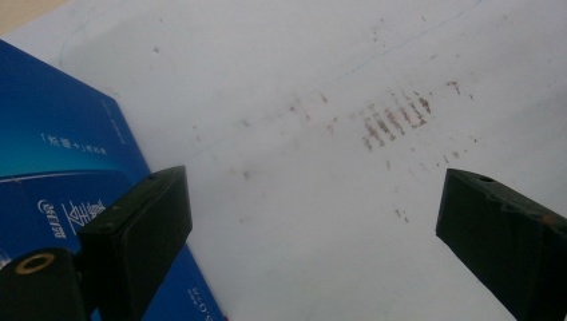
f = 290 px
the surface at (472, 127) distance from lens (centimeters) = 26.8
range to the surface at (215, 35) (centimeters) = 28.8
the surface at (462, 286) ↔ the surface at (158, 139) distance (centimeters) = 31.3
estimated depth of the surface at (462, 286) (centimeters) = 25.8
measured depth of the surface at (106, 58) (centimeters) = 29.3
